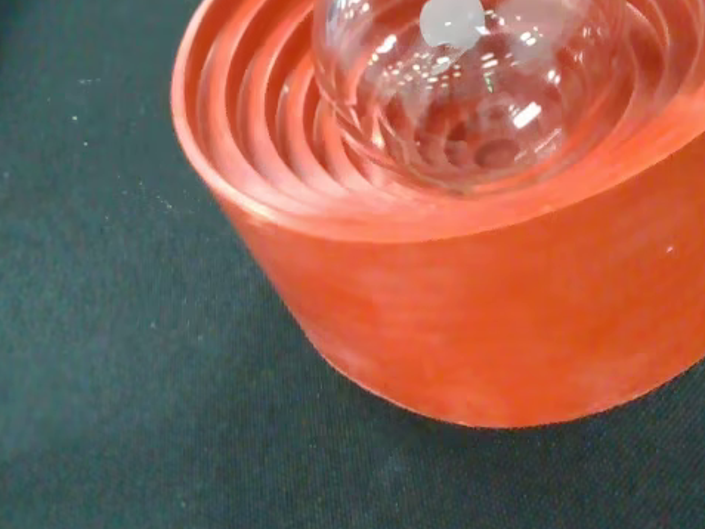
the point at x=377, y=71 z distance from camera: 13.8 cm
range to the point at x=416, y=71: 13.6 cm
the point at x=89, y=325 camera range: 18.7 cm
